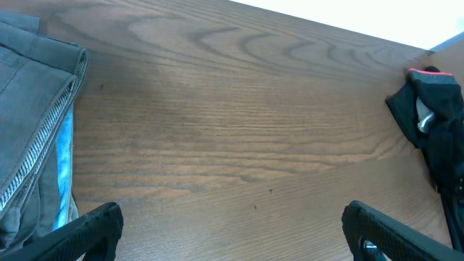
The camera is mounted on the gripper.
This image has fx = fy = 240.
Q: Along the approach axis, how far is the grey garment located at <42, 61> ahead of the jaws? Answer in cm.
A: 17 centimetres
Q: In the wrist camera's image, what's the vertical gap between the grey garment located at <42, 61> and the gripper's pointing direction? Answer in cm.
A: up 3 centimetres
Q: left/right distance from the fingertips to the grey garment located at <42, 61>
Answer in cm.
A: left 19 centimetres
